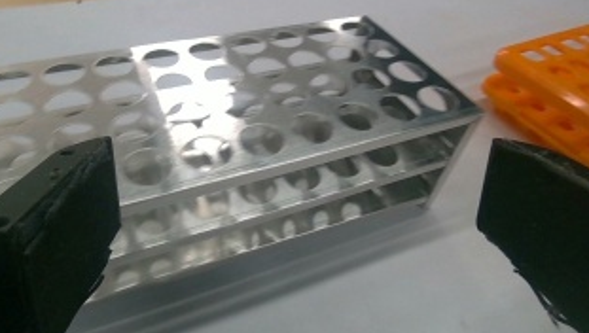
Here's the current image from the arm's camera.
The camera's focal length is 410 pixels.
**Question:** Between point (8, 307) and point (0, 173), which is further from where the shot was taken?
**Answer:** Point (0, 173)

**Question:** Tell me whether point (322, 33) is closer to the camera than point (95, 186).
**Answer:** No

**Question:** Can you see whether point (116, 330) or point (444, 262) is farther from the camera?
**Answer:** Point (444, 262)

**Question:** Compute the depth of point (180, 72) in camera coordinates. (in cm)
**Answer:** About 19.2 cm

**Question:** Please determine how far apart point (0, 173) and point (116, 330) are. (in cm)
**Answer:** About 8.5 cm

